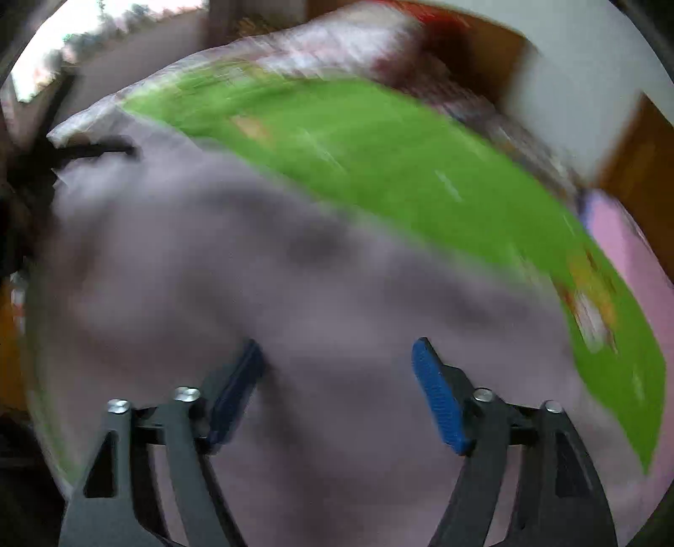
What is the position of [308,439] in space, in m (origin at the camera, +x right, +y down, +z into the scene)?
(-0.014, 0.076, 0.105)

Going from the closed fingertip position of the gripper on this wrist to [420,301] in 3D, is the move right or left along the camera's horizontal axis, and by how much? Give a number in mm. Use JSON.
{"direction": "right", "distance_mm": 47}

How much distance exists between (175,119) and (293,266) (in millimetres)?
305

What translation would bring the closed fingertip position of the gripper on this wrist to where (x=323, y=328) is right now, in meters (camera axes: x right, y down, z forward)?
(-0.009, -0.011, 0.002)

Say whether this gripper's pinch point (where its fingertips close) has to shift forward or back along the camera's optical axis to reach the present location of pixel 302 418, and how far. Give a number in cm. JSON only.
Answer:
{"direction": "back", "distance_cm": 2.0}

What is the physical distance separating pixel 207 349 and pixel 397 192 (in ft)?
0.588

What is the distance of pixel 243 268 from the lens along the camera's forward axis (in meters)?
0.144

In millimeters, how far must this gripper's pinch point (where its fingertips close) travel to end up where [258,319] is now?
46

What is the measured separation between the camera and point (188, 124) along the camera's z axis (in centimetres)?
24.1

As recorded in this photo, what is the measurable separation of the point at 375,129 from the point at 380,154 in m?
0.053

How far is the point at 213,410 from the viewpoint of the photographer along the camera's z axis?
0.065 metres

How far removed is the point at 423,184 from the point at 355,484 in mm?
228

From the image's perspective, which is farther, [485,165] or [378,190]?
[485,165]

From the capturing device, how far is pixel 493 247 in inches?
7.30

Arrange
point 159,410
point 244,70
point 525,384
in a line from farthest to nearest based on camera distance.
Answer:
point 244,70 → point 525,384 → point 159,410

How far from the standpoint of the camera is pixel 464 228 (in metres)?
0.192

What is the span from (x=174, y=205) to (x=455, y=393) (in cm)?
20.7

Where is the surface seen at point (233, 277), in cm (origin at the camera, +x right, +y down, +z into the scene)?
(-6.0, 0.0, 14.0)

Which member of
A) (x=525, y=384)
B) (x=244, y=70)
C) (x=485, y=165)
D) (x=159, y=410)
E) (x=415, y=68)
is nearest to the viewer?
(x=159, y=410)

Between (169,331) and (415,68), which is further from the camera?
(415,68)

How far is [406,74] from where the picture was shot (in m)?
0.793

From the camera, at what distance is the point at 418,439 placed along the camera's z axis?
0.358 feet

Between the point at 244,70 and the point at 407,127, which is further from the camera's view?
the point at 244,70

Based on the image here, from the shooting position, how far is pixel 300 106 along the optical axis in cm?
27.7

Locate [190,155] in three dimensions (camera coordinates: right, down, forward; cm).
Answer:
(-14.2, -11.8, 19.9)

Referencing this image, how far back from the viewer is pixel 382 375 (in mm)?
123

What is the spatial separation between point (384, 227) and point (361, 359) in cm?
9.6
